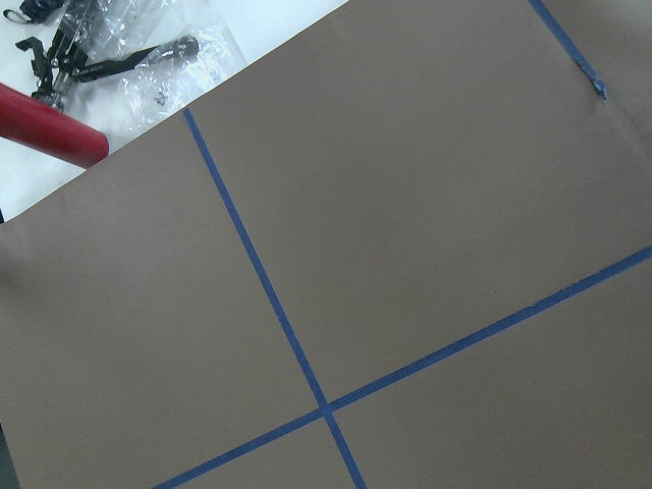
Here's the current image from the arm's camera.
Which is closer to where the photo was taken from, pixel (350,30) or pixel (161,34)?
pixel (350,30)

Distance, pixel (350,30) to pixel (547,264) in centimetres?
33.6 centimetres

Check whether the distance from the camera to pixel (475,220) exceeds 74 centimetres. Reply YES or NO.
NO

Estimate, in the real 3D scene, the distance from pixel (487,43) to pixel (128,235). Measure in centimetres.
47.1 centimetres

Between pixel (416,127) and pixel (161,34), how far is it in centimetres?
44.4 centimetres

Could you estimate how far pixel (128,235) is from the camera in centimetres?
58.8 centimetres

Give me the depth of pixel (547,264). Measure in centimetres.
46.3 centimetres

